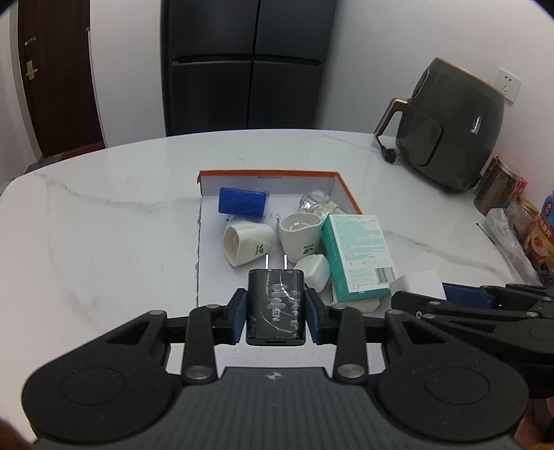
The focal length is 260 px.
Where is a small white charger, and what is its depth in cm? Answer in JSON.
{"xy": [313, 272], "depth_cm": 28.0}
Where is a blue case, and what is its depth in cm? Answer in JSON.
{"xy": [243, 201], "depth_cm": 31.6}
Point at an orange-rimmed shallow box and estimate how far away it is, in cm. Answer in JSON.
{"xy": [346, 194], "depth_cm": 39.4}
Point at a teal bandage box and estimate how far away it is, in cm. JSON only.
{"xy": [358, 254], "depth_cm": 27.7}
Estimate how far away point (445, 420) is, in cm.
3.6
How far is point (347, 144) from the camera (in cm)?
61.7
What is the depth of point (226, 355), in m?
0.25
